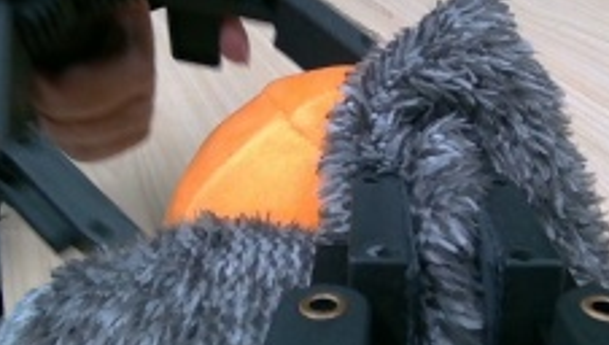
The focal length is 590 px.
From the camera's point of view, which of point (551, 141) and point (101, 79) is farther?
point (101, 79)

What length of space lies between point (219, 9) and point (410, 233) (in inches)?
4.99

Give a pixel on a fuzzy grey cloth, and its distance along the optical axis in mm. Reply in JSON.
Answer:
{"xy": [448, 101], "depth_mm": 107}

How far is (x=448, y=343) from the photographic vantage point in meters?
0.077

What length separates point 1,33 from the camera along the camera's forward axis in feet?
0.512

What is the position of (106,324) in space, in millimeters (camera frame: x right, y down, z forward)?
(-29, 23, 91)

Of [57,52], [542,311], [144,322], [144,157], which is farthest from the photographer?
[144,157]

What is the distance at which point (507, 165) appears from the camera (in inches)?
3.78

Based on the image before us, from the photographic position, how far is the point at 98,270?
0.320 feet

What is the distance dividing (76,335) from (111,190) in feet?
0.862

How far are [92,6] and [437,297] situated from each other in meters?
0.149

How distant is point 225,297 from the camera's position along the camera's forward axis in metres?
0.091

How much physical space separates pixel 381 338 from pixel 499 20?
0.257ft

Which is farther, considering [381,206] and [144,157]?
[144,157]

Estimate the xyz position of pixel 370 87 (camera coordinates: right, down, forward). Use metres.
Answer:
(0.013, -0.017, 0.115)

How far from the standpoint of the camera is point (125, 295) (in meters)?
0.094

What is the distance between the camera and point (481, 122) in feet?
0.342

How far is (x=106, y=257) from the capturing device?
99 mm
